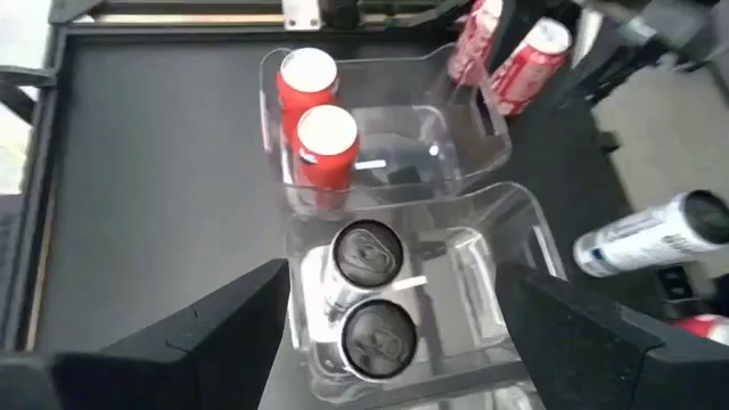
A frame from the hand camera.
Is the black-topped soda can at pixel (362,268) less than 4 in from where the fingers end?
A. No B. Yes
A
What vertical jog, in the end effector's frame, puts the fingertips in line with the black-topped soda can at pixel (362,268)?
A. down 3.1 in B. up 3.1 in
A
